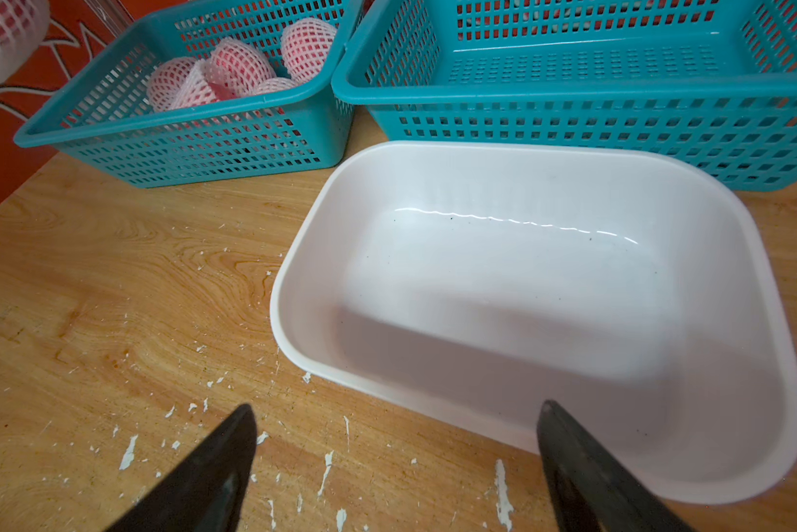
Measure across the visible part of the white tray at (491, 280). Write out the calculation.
Actual span ≈ 16.6 cm
Edge pixels: (511, 444), (611, 150)
Apparent span = √((611 - 511)² + (444 - 150)²) = 311 px
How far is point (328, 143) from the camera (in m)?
0.320
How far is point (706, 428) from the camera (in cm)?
15.5
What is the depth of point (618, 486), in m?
0.065
